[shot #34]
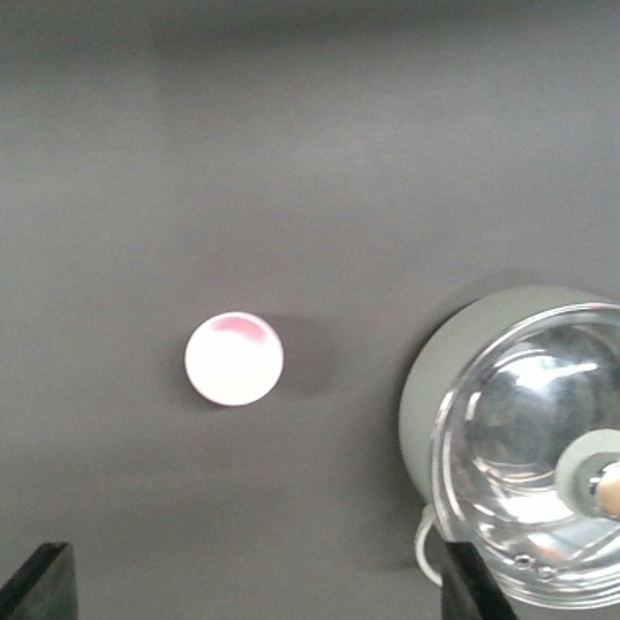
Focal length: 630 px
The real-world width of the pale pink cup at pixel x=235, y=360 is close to 8 centimetres.
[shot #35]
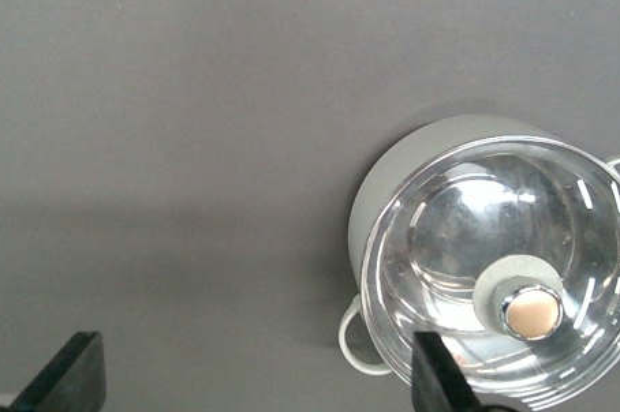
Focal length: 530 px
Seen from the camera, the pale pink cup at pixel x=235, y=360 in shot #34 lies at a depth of 50 centimetres.
